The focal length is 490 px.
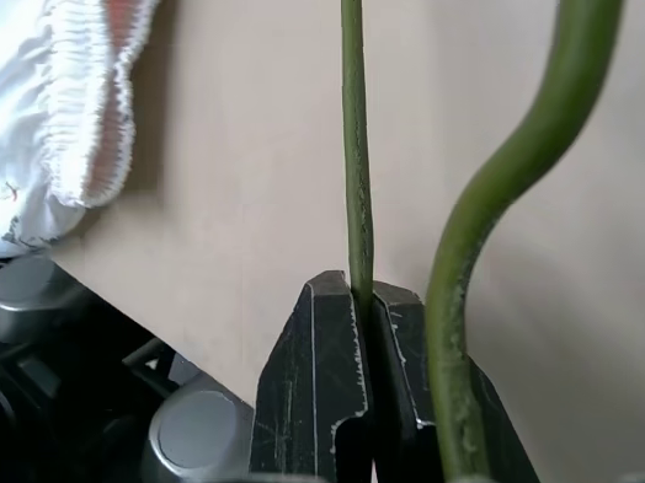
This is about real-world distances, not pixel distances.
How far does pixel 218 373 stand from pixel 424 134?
4.27 inches

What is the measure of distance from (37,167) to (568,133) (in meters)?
0.18

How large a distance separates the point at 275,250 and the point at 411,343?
0.10m

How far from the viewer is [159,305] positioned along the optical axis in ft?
0.62

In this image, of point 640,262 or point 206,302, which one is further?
point 206,302

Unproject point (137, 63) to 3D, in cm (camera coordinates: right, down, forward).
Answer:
(-7.2, -6.9, 19.0)

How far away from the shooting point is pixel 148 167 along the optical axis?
189 mm

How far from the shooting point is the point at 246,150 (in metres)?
0.16

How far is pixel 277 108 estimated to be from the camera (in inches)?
6.15

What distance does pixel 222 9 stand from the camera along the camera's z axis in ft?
0.54

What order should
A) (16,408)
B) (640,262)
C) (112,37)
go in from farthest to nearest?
(16,408)
(112,37)
(640,262)

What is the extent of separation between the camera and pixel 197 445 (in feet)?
1.00

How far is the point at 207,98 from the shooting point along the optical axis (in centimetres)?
17.0

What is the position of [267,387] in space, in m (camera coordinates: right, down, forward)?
(-0.007, 0.020, 0.065)

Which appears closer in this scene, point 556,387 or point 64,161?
point 556,387

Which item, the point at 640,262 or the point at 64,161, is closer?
the point at 640,262

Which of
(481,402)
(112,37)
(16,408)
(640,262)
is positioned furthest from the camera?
(16,408)

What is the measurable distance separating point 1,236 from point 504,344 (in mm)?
196

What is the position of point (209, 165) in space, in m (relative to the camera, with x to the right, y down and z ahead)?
(-0.040, -0.027, 0.172)

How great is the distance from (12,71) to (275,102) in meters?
0.10

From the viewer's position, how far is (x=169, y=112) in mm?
181

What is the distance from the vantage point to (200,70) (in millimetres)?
171

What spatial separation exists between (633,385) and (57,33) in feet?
0.65
